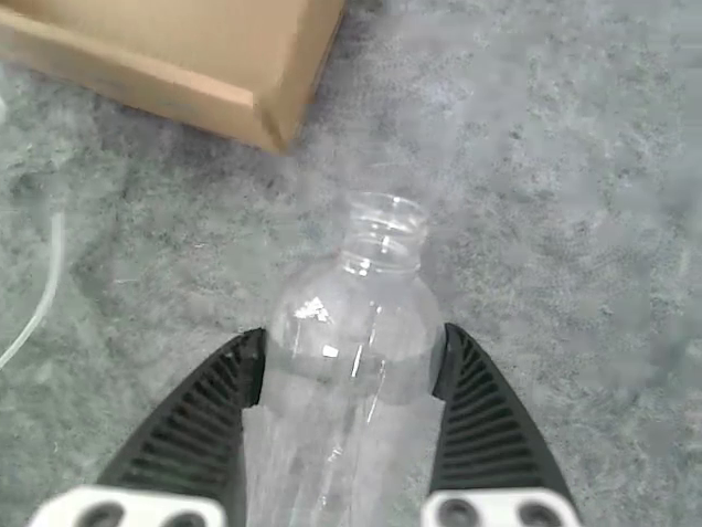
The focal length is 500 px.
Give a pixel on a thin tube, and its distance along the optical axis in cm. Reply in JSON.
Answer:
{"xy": [49, 292], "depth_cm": 21.4}

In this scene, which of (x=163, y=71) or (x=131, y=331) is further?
(x=131, y=331)

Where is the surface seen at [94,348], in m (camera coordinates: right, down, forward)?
(-0.106, 0.035, 0.210)

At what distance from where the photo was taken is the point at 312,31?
0.616ft

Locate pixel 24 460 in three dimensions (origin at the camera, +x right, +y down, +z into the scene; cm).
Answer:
(-13.3, 8.0, 20.4)

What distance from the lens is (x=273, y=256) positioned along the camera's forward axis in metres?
0.21

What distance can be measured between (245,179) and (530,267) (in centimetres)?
12.7

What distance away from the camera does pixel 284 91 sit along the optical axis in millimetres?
177

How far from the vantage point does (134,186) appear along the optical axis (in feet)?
0.72

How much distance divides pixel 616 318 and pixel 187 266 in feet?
0.59

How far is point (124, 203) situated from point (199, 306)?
0.06 m

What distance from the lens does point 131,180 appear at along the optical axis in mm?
219

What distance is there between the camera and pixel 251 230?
0.21m

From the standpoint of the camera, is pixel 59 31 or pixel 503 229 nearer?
pixel 59 31

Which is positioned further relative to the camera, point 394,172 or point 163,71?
point 394,172

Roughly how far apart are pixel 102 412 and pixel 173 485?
148 mm

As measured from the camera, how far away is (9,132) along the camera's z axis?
0.740 feet

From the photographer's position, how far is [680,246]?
205 mm

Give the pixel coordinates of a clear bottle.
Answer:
(352,313)
